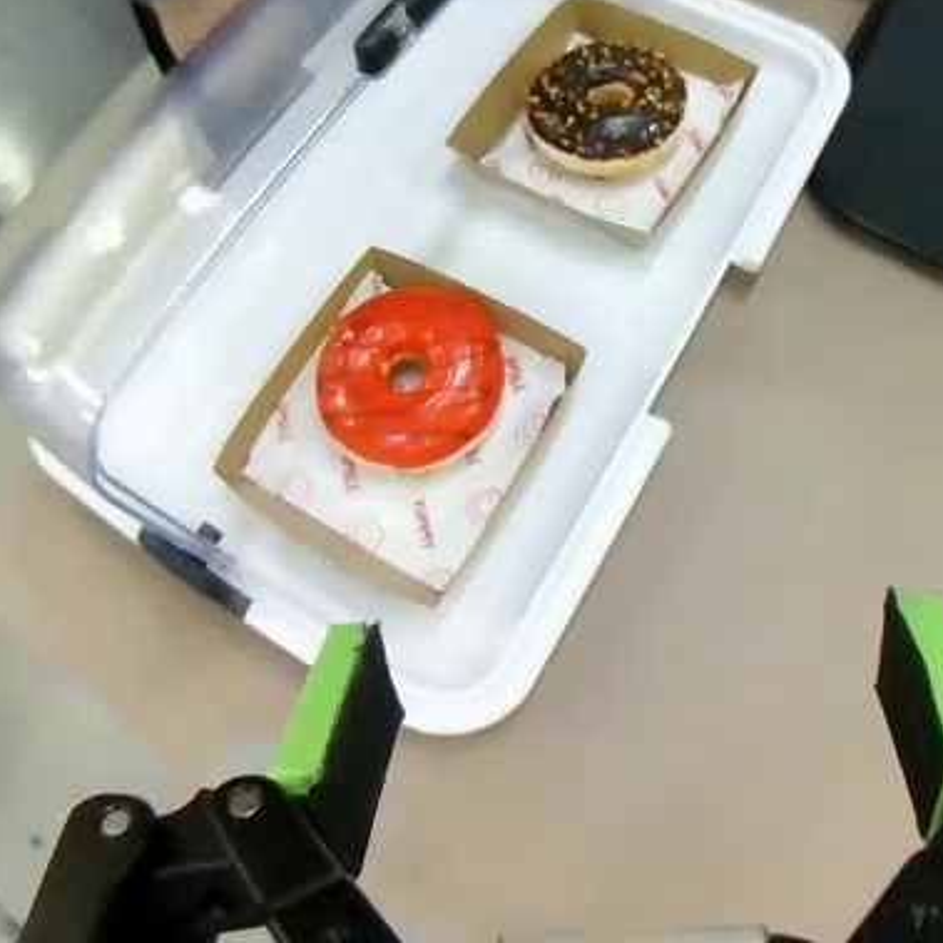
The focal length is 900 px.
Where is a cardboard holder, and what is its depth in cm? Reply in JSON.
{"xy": [394, 269], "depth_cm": 45.8}
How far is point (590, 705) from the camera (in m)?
0.396
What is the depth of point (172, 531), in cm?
31.9
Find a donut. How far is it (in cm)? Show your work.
Position in the image: (411, 381)
Edge pixels: (317, 379), (503, 379)
Size in pixels = 503 - 317 = 186 px
True size ≈ 9.1 cm
Depth = focal length * true size / size in pixels = 900 * 9.1 / 186 = 44.0 cm
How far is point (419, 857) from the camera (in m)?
0.365
